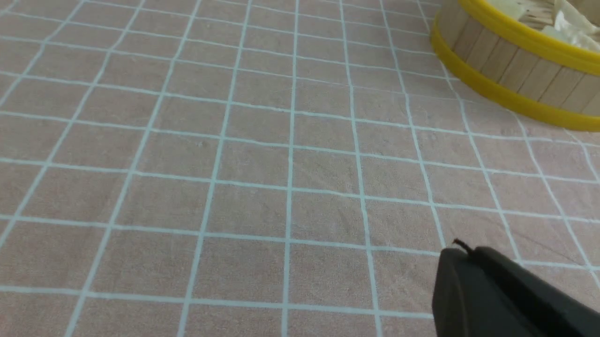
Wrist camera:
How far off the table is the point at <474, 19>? approx. 2.0 inches
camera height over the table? approx. 7.8 inches
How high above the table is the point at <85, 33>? approx. 0.0 inches
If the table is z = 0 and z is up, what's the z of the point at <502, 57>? approx. 1.5 inches
